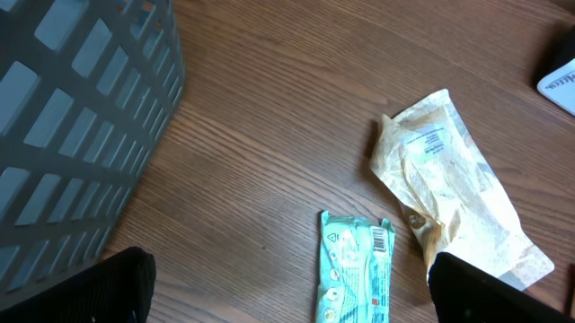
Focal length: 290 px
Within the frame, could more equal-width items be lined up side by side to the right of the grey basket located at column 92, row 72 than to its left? Yes
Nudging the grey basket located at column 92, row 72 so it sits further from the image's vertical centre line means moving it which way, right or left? Left
